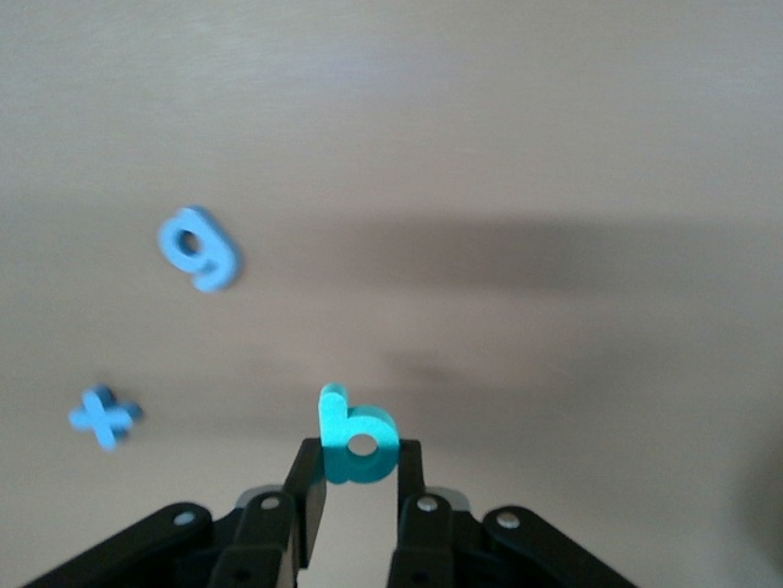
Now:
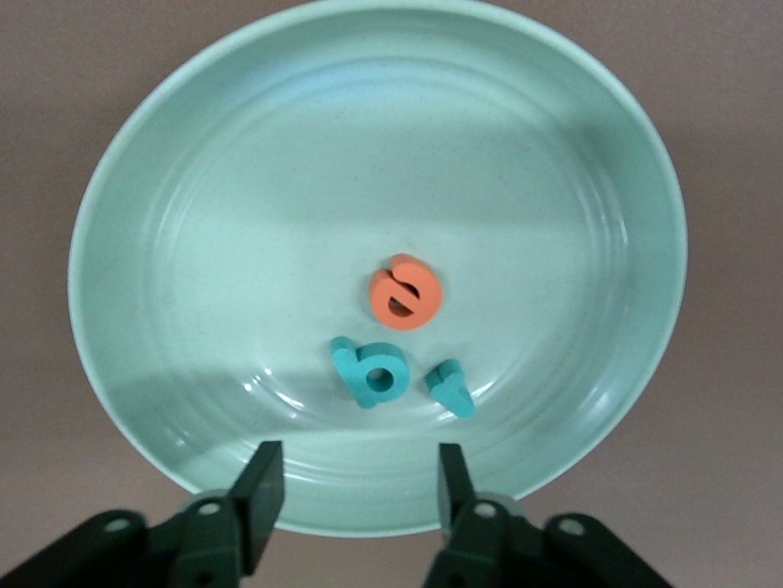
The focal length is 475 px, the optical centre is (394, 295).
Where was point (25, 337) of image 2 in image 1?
[702, 521]
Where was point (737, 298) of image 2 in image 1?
out of view
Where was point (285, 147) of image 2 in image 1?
out of view
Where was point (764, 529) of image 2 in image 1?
out of view
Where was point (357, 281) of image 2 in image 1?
out of view
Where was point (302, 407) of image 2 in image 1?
out of view
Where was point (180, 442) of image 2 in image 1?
out of view
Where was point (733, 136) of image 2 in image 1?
out of view
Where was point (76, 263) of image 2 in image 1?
out of view
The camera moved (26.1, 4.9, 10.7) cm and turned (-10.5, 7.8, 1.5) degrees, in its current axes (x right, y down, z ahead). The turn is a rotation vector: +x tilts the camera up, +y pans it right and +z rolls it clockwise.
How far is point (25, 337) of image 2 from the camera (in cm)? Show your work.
In image 1: (702, 521)
Lens distortion: small
Corrected for the turn = (702, 521) rotated by (10.5, -7.8, -1.5) degrees = (606, 404)
Disparity in x = 606 - 25 = 581 px
Pixels from centre = 606 - 394 = 212 px
Depth = (focal length * move right - pixels from centre * move ahead) / disparity = (475 * 26.1 - 212 * 10.7) / 581 = (12397.5 - 2268.4) / 581 = 10129.1 / 581 = 17.4 cm
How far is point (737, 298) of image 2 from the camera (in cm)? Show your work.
In image 1: out of view, so can't triangulate
Estimated depth: about 19.9 cm
